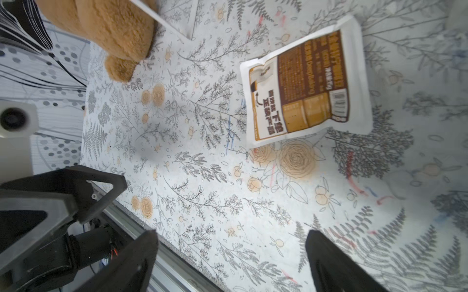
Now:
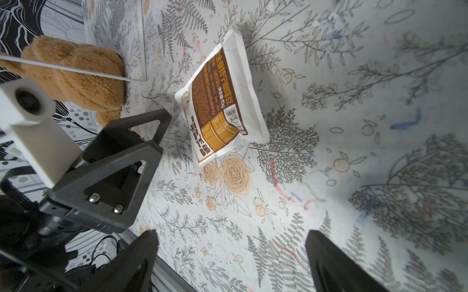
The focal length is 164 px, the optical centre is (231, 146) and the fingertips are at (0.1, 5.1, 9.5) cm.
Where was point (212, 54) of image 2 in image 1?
[321, 33]
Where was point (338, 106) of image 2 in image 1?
[444, 117]
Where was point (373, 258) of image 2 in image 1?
[443, 254]
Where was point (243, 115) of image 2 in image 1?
[352, 102]
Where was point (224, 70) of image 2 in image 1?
[339, 53]
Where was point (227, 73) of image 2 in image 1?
[341, 56]
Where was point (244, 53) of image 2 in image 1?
[360, 43]
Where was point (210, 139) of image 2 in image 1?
[293, 118]
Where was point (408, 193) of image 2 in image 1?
out of view
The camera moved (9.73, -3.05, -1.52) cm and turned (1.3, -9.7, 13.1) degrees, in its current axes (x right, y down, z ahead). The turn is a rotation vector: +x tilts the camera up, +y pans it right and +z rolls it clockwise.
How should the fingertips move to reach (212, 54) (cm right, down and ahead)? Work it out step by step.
In image 1: (321, 33)
Lens distortion: small
Corrected for the turn = (321, 33) rotated by (-1.3, 9.7, -13.1) degrees = (327, 5)
Disparity in x = 327 - 212 = 115 px
Pixels from centre = 327 - 231 = 96 px
Depth = (focal length × move right - pixels from centre × move ahead) / disparity = (164 × 9.73 - 96 × (-1.52)) / 115 = (1595.72 - (-145.92)) / 115 = 1741.64 / 115 = 15.1 cm
Right of the camera ≈ -1.7 cm
Down from the camera ≈ -7.8 cm
From the fingertips = (right, down, depth) - fingertips = (-1.7, -7.8, 15.1) - (0.1, 5.1, 9.5) = (-1.8, -12.9, 5.6) cm
Between the fingers? no
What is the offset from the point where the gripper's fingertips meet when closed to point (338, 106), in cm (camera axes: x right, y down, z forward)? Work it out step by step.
In image 1: (444, 117)
Lens distortion: small
Corrected for the turn = (444, 117) rotated by (-1.3, 9.7, -13.1) degrees = (521, 48)
Disparity in x = 521 - 338 = 183 px
Pixels from centre = 521 - 231 = 290 px
Depth = (focal length × move right - pixels from centre × move ahead) / disparity = (164 × 9.73 - 290 × (-1.52)) / 183 = (1595.72 - (-440.8)) / 183 = 2036.52 / 183 = 11.1 cm
Right of the camera ≈ 7.3 cm
Down from the camera ≈ -2.5 cm
From the fingertips = (right, down, depth) - fingertips = (7.3, -2.5, 11.1) - (0.1, 5.1, 9.5) = (7.2, -7.6, 1.6) cm
Between the fingers? no
